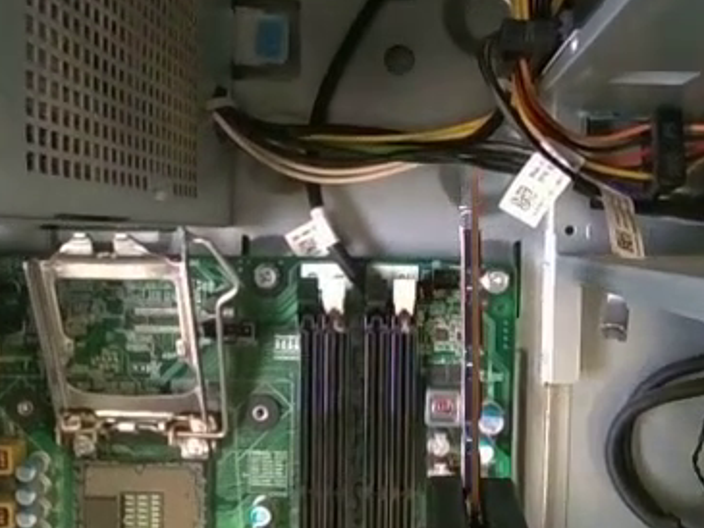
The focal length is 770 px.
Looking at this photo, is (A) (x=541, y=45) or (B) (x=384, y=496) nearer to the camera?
(A) (x=541, y=45)

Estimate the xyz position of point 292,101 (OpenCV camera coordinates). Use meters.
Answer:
(-0.019, -0.053, 0.251)

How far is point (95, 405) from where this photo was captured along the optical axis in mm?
244

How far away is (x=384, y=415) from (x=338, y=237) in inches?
2.32

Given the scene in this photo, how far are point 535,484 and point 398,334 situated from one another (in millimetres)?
72

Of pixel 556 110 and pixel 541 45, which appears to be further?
pixel 556 110

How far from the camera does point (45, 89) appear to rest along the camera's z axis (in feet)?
0.415

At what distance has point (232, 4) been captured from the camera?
251mm

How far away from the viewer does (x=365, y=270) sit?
9.41 inches

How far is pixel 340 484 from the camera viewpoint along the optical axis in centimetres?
23.9

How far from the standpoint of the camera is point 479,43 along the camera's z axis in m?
0.246

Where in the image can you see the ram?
(471, 353)

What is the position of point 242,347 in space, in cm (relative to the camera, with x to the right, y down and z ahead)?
(-3.4, 2.7, 24.5)

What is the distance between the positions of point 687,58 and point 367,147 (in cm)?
10.5

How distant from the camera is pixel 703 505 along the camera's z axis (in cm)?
24.9

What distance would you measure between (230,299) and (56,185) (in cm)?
11.7

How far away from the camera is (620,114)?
219 millimetres
